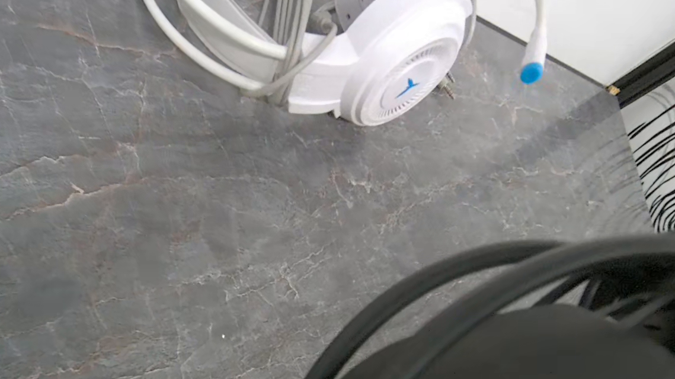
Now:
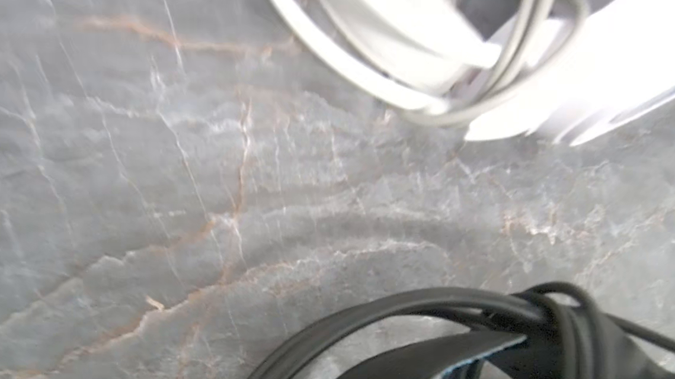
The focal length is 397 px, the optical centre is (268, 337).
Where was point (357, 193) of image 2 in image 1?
[221, 143]
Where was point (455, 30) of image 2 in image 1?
[259, 36]
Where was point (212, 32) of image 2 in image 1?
[120, 40]
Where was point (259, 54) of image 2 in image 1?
[152, 55]
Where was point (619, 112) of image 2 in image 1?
[376, 95]
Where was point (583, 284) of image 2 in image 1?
[393, 221]
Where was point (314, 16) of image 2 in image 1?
[186, 35]
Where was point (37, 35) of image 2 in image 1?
[4, 28]
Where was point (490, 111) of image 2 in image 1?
[292, 87]
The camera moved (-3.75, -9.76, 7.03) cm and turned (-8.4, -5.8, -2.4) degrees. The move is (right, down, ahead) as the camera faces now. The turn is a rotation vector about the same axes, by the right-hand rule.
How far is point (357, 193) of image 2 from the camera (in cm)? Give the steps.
Same point in image 1: (221, 143)
Lens distortion: small, but non-square pixels can throw off triangulation
Depth by eye ≈ 16.9 cm
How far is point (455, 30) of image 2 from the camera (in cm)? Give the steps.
Same point in image 1: (259, 36)
Lens distortion: small, but non-square pixels can throw off triangulation
Depth by eye ≈ 13.0 cm
